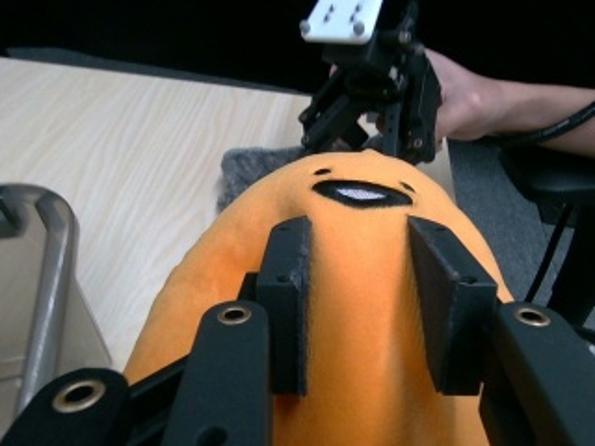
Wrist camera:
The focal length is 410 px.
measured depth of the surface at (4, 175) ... 15.5 inches.
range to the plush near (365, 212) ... 4.4 inches.
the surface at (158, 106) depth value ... 18.8 inches.
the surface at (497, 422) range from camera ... 2.6 inches.
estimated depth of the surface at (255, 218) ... 5.2 inches.
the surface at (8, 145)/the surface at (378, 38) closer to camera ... The surface at (378, 38).
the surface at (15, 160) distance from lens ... 16.1 inches.
